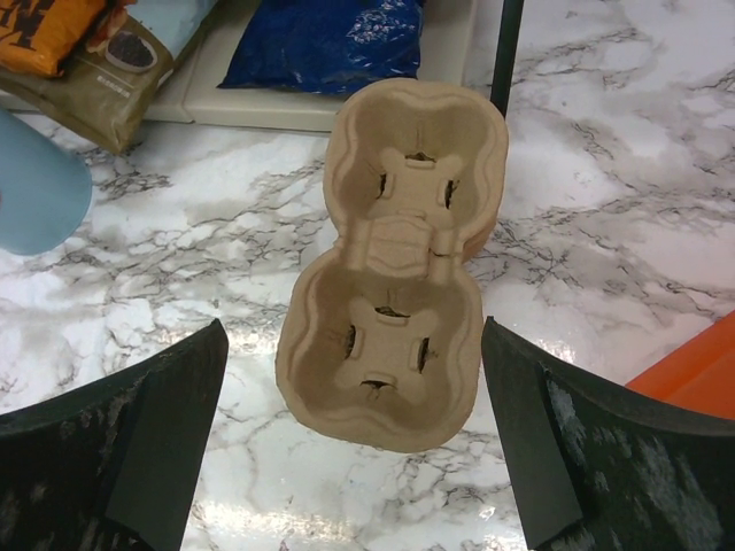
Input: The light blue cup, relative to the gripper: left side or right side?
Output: left
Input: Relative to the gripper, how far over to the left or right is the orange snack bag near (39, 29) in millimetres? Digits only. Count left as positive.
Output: +251
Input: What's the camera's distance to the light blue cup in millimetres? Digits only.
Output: 354
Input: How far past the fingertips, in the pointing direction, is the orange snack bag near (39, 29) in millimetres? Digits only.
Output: 295
